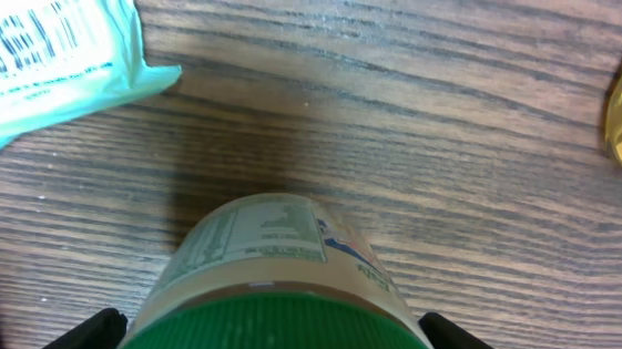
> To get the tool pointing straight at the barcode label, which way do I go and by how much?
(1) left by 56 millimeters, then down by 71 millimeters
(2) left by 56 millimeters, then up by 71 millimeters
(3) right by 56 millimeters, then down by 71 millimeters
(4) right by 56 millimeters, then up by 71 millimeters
2
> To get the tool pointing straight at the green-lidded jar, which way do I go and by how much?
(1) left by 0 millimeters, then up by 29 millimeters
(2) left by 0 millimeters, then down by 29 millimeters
1
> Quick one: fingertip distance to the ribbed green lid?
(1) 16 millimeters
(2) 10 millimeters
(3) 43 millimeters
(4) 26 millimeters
3
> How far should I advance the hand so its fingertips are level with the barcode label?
17 millimeters
